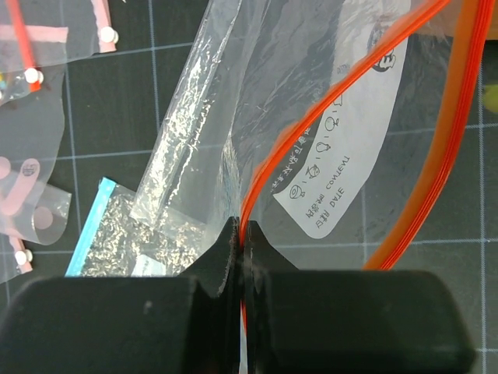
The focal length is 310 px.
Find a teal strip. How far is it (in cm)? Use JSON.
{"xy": [107, 186], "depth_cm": 33.7}
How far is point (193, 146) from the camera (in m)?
0.321
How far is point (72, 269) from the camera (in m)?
0.347
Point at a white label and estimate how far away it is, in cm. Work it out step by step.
Position in the image: (148, 266)
Edge pixels: (135, 265), (163, 265)
Span in pixels = 163 − 135 = 28 px
Physical span ≈ 3.2 cm
Depth = focal length × physical span ÷ span in pixels = 310 × 3.2 ÷ 28 = 35.4 cm
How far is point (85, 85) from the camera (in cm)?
33.4
